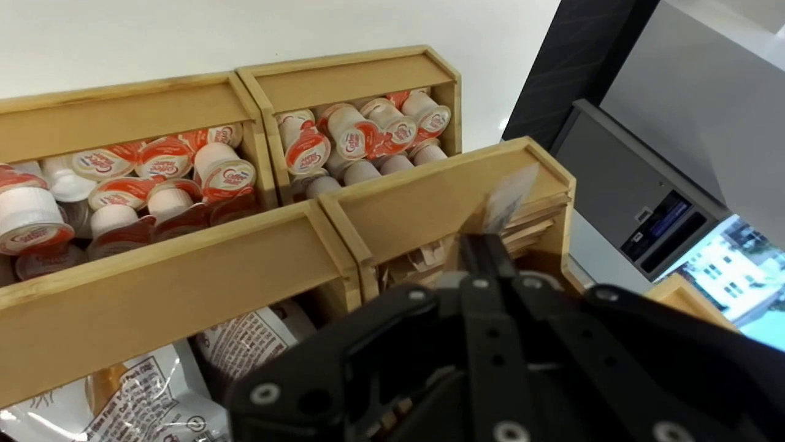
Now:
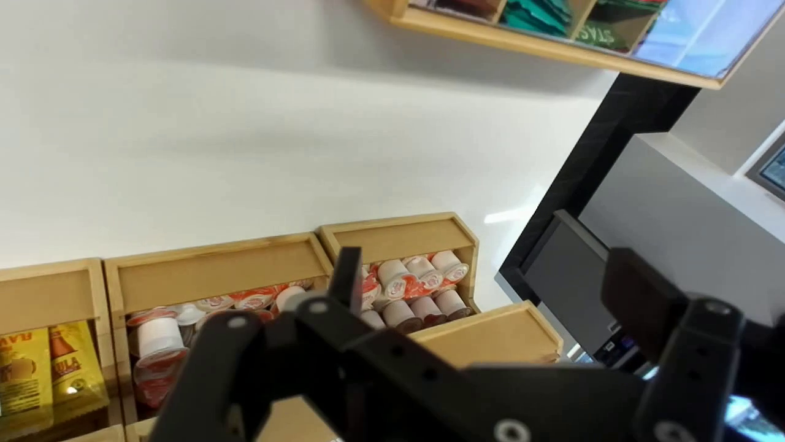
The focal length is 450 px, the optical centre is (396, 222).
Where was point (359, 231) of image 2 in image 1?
[292, 73]
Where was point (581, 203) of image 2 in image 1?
[602, 89]
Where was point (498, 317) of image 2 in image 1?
[483, 158]
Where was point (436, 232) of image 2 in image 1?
[402, 70]
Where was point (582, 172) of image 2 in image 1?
[602, 53]
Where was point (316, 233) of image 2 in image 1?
[237, 73]
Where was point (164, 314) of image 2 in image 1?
[19, 179]
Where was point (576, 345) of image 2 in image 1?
[599, 238]
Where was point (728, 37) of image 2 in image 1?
out of view
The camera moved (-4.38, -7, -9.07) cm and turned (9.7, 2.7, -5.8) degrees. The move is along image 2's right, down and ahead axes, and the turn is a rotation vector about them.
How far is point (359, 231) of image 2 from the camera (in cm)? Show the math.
In image 1: (292, 73)
Lens distortion: small
Without the rotation = (292, 73) rotated by (-9.7, -2.7, 5.8) degrees = (286, 142)
Shift in y = 142 - 231 = -89 px
Pixels from centre = 142 - 222 = -80 px
Depth = (focal length * move down - pixels from centre * move ahead) / shift = (450 * (-7) - (-80) * (-9.07)) / (-89) = (-3150 - 725.6) / (-89) = -3875.6 / (-89) = 43.5 cm
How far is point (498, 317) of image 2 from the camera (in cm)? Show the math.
In image 1: (483, 158)
Lens distortion: small
Without the rotation = (483, 158) rotated by (-9.7, -2.7, 5.8) degrees = (463, 243)
Shift in y = 243 - 317 = -74 px
Pixels from centre = 243 - 222 = 21 px
Depth = (focal length * move down - pixels from centre * move ahead) / shift = (450 * (-7) - 21 * (-9.07)) / (-74) = (-3150 - (-190.47)) / (-74) = -2959.53 / (-74) = 40.0 cm
